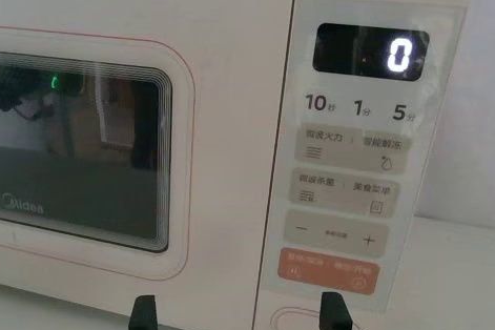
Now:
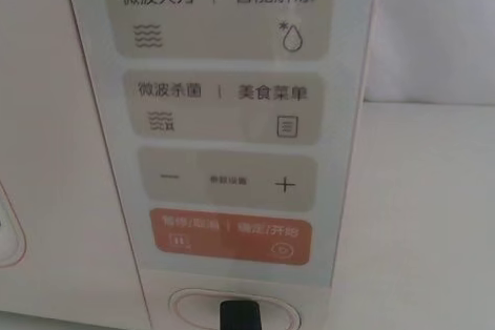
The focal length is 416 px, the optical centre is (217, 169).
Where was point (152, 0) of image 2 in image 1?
[321, 137]
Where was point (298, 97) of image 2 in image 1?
[385, 192]
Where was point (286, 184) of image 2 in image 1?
[369, 240]
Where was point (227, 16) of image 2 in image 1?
[357, 149]
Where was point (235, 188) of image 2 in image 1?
[339, 239]
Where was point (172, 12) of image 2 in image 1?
[330, 143]
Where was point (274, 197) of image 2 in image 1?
[361, 247]
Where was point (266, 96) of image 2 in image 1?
[368, 189]
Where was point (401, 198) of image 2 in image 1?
[416, 283]
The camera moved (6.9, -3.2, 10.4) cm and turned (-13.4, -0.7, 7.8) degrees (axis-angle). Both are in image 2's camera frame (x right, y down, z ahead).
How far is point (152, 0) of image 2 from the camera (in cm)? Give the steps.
In image 1: (321, 137)
Lens distortion: small
Without the rotation = (321, 137) rotated by (13.4, 0.7, -7.8) degrees = (319, 20)
Parallax in x = 319 - 152 = 167 px
Pixels from centre = 319 - 217 = 102 px
Depth = (focal length * move right - pixels from centre * move ahead) / parallax = (416 * 6.9 - 102 * 10.4) / 167 = (2870.4 - 1060.8) / 167 = 1809.6 / 167 = 10.8 cm
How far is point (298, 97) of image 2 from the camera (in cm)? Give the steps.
In image 1: (385, 192)
Lens distortion: small
Without the rotation = (385, 192) rotated by (13.4, 0.7, -7.8) degrees = (389, 70)
Parallax in x = 389 - 298 = 91 px
Pixels from centre = 389 - 217 = 172 px
Depth = (focal length * move right - pixels from centre * move ahead) / parallax = (416 * 6.9 - 172 * 10.4) / 91 = (2870.4 - 1788.8) / 91 = 1081.6 / 91 = 11.9 cm
